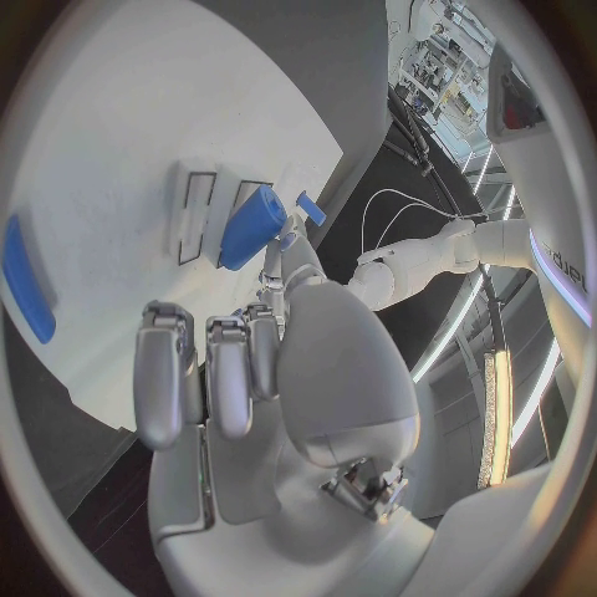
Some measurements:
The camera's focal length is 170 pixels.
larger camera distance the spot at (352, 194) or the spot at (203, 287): The spot at (352, 194)
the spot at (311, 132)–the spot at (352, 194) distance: 22.9 inches
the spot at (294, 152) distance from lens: 5.9 inches
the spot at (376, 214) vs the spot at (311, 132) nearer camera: The spot at (311, 132)
